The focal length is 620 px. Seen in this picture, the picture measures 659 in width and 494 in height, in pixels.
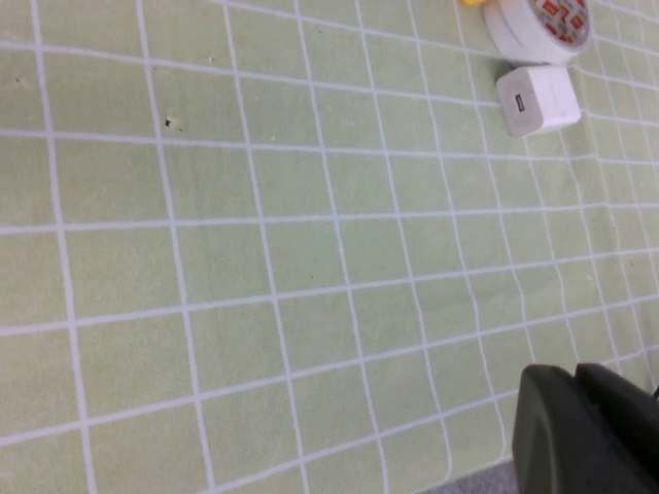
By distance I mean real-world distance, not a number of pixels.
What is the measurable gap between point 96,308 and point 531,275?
0.294 m

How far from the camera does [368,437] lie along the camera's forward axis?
321 mm

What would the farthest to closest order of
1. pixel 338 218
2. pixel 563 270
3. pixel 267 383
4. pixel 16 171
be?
1. pixel 563 270
2. pixel 338 218
3. pixel 267 383
4. pixel 16 171

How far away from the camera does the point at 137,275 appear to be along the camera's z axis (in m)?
0.272

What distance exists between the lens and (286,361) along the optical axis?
11.98 inches

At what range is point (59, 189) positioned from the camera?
0.861 ft

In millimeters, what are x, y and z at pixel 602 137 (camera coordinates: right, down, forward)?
(235, -101, 532)

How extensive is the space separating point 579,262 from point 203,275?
11.99 inches

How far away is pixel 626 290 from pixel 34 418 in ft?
1.435

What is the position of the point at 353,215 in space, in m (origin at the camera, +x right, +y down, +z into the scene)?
(0.016, -0.023, 0.352)

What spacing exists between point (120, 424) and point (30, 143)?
0.122 metres

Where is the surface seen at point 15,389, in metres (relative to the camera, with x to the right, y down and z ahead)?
(-0.116, 0.050, 0.235)

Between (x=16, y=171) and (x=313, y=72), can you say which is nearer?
(x=16, y=171)

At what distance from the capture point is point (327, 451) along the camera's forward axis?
30.6 cm

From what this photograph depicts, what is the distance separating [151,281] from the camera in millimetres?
275

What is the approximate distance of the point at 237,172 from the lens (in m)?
0.314

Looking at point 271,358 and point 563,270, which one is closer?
point 271,358

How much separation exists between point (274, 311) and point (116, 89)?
5.03 inches

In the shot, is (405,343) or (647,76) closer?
(405,343)

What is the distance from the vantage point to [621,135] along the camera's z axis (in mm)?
552

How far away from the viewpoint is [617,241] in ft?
1.664

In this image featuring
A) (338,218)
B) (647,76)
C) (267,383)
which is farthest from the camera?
(647,76)

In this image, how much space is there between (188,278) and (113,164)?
0.061m
